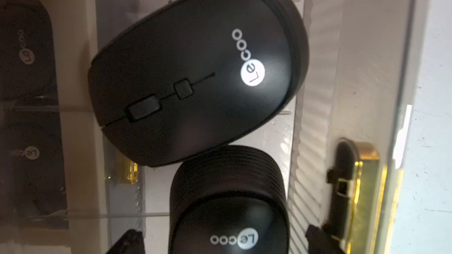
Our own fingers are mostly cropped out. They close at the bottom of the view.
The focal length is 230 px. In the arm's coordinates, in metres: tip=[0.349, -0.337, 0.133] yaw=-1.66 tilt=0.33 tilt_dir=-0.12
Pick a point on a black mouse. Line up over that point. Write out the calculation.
Black mouse: at (229, 252)
Where the gripper would land: (222, 233)
Error right in the picture ~ 0.003 m
Error up in the picture ~ -0.010 m
Picture right, in the arm's axes = (cos(yaw), sin(yaw)) = (cos(-1.66), sin(-1.66)) = (-0.089, -0.996)
Picture up, in the arm's axes = (-sin(yaw), cos(yaw)) = (0.996, -0.089)
Move = error right * picture right + error up * picture up = 0.003 * (-0.089, -0.996) + (-0.010) * (0.996, -0.089) = (-0.010, -0.002) m
Goal = tip + move = (0.349, -0.337) + (-0.010, -0.002) = (0.339, -0.339) m
Distance to move = sqrt((-0.010)**2 + (-0.002)**2) = 0.010 m
Lined up before moving (within 0.02 m)? 0.010 < 0.02, so yes
